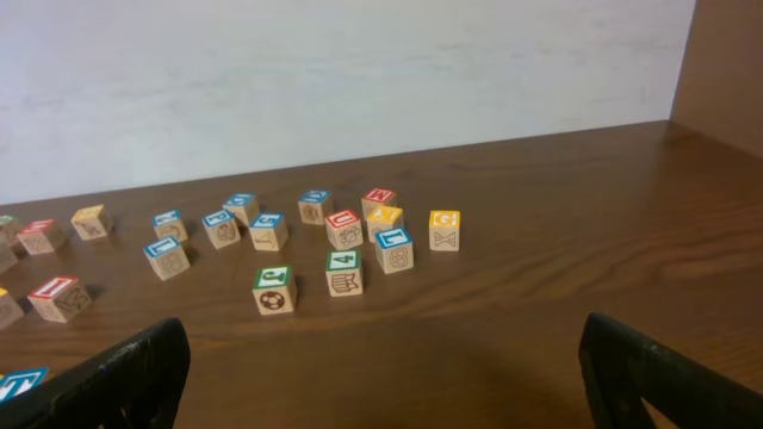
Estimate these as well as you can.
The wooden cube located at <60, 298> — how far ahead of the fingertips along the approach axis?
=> Approximately 20.9 cm
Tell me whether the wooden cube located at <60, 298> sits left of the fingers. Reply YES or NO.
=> YES
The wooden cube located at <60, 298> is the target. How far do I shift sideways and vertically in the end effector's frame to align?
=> 28.9 cm left, 14.4 cm down
